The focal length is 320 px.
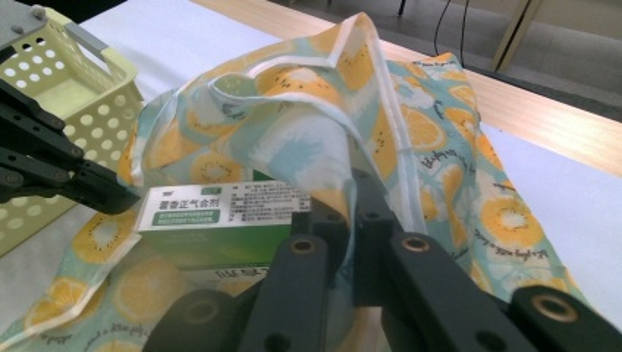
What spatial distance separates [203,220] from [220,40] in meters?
0.35

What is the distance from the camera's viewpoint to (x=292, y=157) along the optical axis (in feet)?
0.33

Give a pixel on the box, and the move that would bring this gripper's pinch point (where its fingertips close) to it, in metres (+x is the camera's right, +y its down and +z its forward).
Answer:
[222,220], offset (-0.050, 0.015, 0.038)

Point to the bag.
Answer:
[442, 147]

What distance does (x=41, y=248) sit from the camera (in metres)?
0.26

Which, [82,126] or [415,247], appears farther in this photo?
[82,126]

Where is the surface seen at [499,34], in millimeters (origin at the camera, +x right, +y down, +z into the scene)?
(897, -670, 1501)

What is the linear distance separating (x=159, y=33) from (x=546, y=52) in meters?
1.66

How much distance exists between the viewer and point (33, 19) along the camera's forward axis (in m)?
0.30

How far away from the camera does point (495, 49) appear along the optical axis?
1.44m

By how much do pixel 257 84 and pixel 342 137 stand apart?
4.3cm

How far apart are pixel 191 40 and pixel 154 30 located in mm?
73

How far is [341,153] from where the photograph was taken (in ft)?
0.32

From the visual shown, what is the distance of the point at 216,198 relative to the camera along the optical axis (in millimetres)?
163

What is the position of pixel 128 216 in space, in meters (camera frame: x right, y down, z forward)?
(-0.149, 0.033, 0.260)

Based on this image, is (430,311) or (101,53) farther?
(101,53)

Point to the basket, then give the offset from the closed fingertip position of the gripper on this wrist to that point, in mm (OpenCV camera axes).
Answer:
[75, 81], offset (-304, -125, 285)

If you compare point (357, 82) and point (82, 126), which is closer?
point (357, 82)

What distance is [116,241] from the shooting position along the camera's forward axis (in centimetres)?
25.0

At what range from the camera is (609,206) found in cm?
25.4
